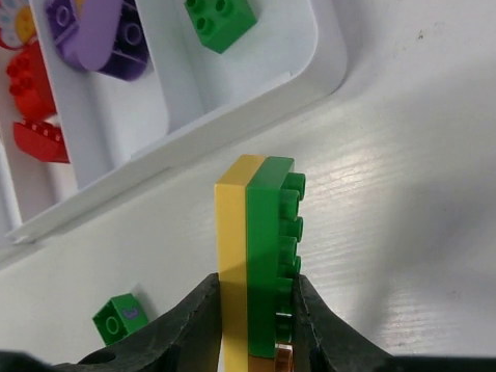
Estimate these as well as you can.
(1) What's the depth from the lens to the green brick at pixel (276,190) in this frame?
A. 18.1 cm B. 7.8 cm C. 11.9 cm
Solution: C
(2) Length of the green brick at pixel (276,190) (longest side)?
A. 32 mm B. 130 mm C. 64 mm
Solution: C
